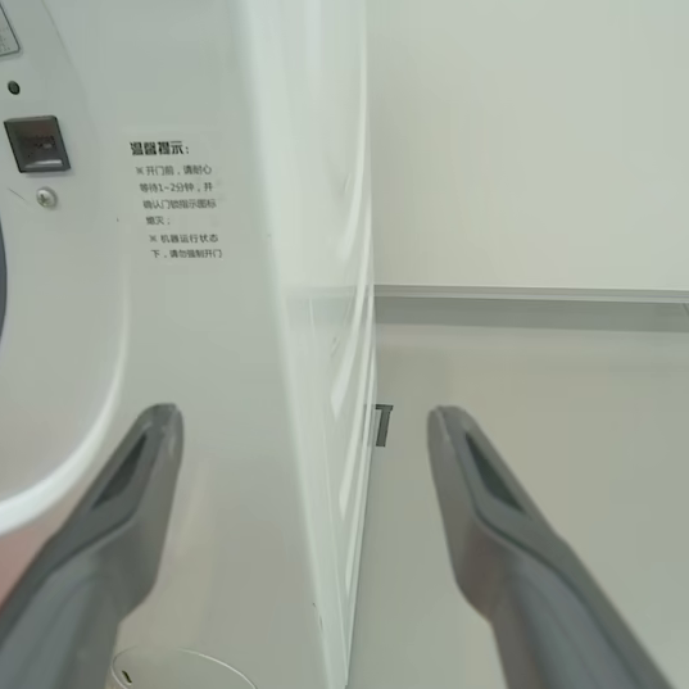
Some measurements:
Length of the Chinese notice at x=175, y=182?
47 mm
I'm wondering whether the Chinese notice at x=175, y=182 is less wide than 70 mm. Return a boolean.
true
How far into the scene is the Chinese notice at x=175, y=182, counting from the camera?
220 mm
